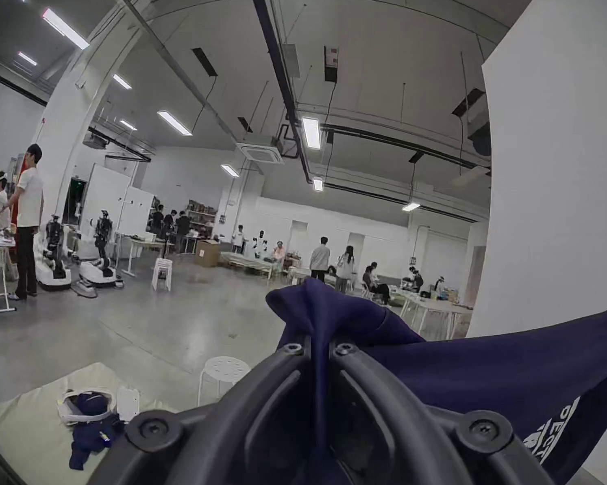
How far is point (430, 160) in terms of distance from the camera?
7296 millimetres

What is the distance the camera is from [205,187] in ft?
30.16

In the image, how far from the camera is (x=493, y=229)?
1.08m

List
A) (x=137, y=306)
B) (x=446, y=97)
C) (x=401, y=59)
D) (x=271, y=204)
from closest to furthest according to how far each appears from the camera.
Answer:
(x=137, y=306) < (x=401, y=59) < (x=446, y=97) < (x=271, y=204)

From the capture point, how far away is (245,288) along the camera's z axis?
5.73 m

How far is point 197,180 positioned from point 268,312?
7.52 m

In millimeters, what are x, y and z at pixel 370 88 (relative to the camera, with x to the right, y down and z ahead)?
(1586, -3809, 4730)

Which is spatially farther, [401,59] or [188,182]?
[188,182]

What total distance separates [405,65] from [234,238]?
799.9cm

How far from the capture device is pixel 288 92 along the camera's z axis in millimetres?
3279

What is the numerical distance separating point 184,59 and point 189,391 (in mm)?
7130

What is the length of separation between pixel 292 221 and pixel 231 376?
763.4cm

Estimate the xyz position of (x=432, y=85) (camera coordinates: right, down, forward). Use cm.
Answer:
(285.6, -358.1, 389.6)

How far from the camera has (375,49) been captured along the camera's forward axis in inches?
135.40

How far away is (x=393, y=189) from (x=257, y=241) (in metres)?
6.09

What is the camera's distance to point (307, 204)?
874.7 centimetres

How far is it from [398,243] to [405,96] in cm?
535.2

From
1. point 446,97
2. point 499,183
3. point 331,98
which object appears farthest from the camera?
point 331,98

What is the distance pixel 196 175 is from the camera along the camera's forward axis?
9.29 meters

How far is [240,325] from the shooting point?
331.9cm

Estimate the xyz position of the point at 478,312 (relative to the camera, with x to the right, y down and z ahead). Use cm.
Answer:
(102.9, 42.3, 107.3)

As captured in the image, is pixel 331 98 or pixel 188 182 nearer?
pixel 331 98
